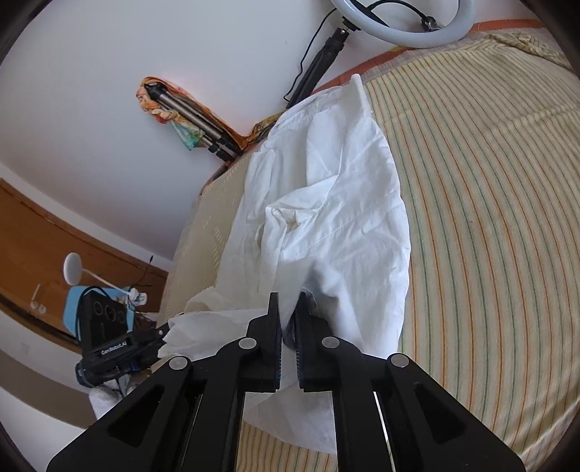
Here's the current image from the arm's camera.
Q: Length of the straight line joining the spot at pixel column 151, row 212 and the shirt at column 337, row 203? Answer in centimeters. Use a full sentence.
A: The spot at pixel column 151, row 212 and the shirt at column 337, row 203 are 102.3 cm apart.
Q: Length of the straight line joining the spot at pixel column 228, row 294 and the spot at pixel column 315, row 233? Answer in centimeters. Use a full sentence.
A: The spot at pixel column 228, row 294 and the spot at pixel column 315, row 233 are 13.0 cm apart.
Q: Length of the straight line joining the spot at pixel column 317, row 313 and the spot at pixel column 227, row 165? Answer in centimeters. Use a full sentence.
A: The spot at pixel column 317, row 313 and the spot at pixel column 227, row 165 are 53.0 cm apart.
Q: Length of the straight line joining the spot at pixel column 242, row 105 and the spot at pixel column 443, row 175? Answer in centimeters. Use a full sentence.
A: The spot at pixel column 242, row 105 and the spot at pixel column 443, row 175 are 45.2 cm apart.
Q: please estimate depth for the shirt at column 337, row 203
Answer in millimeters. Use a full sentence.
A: Along the camera's viewing axis, the shirt at column 337, row 203 is 186 mm out.
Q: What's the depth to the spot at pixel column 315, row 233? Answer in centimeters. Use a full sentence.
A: The spot at pixel column 315, row 233 is at a depth of 18.8 cm.
